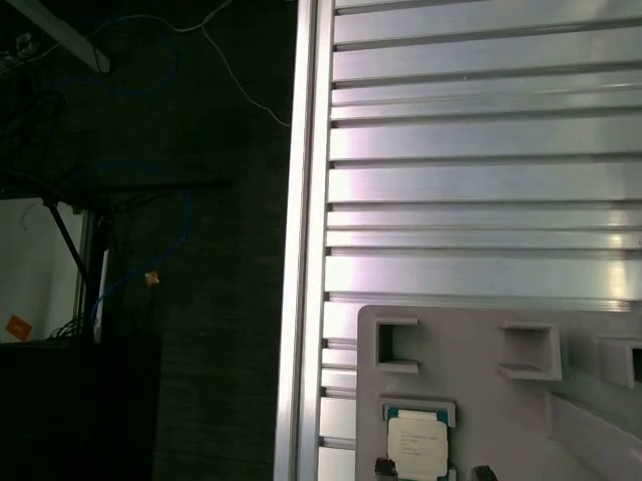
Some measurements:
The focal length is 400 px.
> Which is at less depth: the dark floor at (231, 302) or the grooved counter at (480, 150)?
The grooved counter.
> Tell me which of the spot at (296, 238) and the cpu at (418, 444) sits nearer to the lens.
The cpu at (418, 444).
> how far away is the holder at (449, 411) from the camera in this shot
Use metres.
0.296 m.
> Please verify whether the lens is less than 2.8 m from the spot at (147, 318).
Yes.
> I'd like the distance from the camera to the spot at (447, 317). Use metres.
0.319 m.
> Which one's nearer, the spot at (23, 146) or the spot at (393, 333)?
The spot at (393, 333).
> Depth estimate for the spot at (398, 42), please. Use metres.
0.348 m.
> From where this photo was taken, how far away is the spot at (187, 239) (metres)?
1.180 m.
